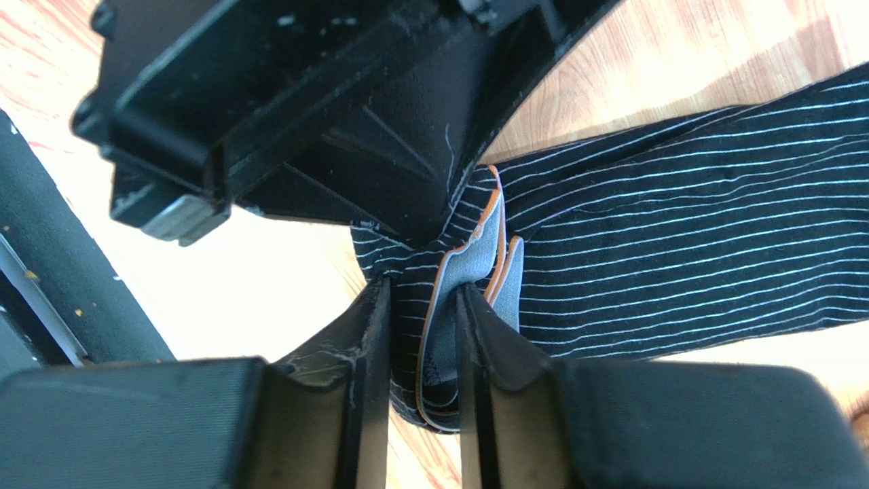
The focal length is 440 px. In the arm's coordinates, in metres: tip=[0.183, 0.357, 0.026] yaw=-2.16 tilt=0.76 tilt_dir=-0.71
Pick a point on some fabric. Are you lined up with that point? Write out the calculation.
Fabric: pixel (694, 255)
Spot straight below the gripper: (427, 293)
Gap right in the image ~ 0.103 m
Gap up in the image ~ 0.010 m
Image right, in the arm's axes = (cos(yaw), sin(yaw)) = (cos(-2.16), sin(-2.16)) = (-0.556, -0.831)
Image up, in the arm's axes = (-sin(yaw), cos(yaw)) = (0.831, -0.556)
Move = gap right * image right + gap up * image up = 0.103 * (-0.556, -0.831) + 0.010 * (0.831, -0.556) = (-0.049, -0.091) m
New position = tip + move = (0.183, 0.357) + (-0.049, -0.091) = (0.134, 0.266) m
Length of the move = sqrt((-0.049)**2 + (-0.091)**2) = 0.103 m
Lined up (within 0.02 m)? 0.103 >= 0.02, so no
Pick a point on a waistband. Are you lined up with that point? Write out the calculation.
Waistband: pixel (470, 270)
Spot straight below the gripper: (427, 293)
Gap right in the image ~ 0.013 m
Gap up in the image ~ 0.010 m
Image right, in the arm's axes = (cos(yaw), sin(yaw)) = (cos(-2.16), sin(-2.16)) = (-0.556, -0.831)
Image up, in the arm's axes = (-sin(yaw), cos(yaw)) = (0.831, -0.556)
Move = gap right * image right + gap up * image up = 0.013 * (-0.556, -0.831) + 0.010 * (0.831, -0.556) = (0.001, -0.016) m
New position = tip + move = (0.183, 0.357) + (0.001, -0.016) = (0.184, 0.341) m
Length of the move = sqrt(0.001**2 + (-0.016)**2) = 0.016 m
Lined up (within 0.02 m)? 0.016 < 0.02, so yes
